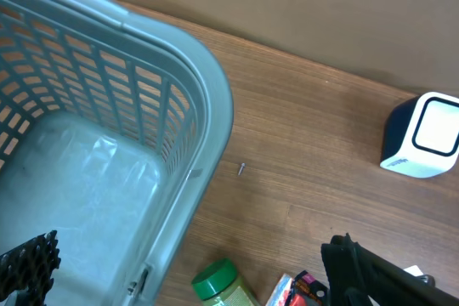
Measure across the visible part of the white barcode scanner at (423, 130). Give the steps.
Actual span ~ 14.3 cm
Edge pixels: (417, 177), (428, 93)
Span in pixels = sqrt((428 - 417)**2 + (177 - 93)**2) = 85 px
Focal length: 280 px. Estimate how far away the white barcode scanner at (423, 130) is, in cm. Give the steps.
Depth = focal length * actual span / span in pixels = 280 * 14.3 / 85 = 47.1 cm
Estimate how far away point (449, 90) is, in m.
0.503
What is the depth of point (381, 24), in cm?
41.9
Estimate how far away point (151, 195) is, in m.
0.423
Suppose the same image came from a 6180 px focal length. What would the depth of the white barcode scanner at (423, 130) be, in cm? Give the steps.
Depth = focal length * actual span / span in pixels = 6180 * 14.3 / 85 = 1039.7 cm
